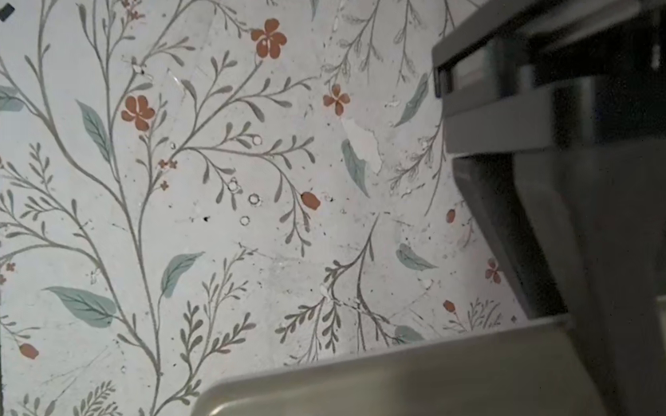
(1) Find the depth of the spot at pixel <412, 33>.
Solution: 31.9 centimeters
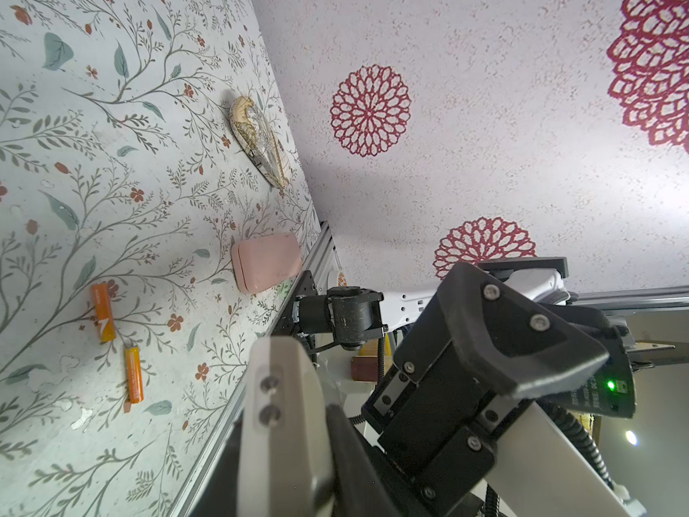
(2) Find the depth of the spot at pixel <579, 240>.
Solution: 71.4 centimeters
